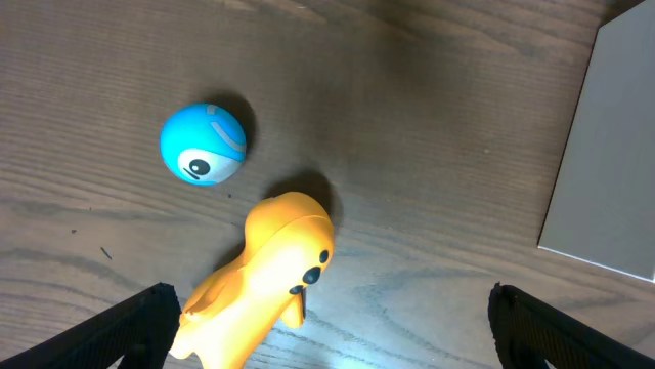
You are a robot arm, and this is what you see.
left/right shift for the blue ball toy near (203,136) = Left: 8 cm.
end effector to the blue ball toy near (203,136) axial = 14 cm.
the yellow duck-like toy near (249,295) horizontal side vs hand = Left.
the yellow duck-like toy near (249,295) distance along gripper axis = 9 cm.
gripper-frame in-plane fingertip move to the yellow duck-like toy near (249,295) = Left: 5 cm, then down: 8 cm.
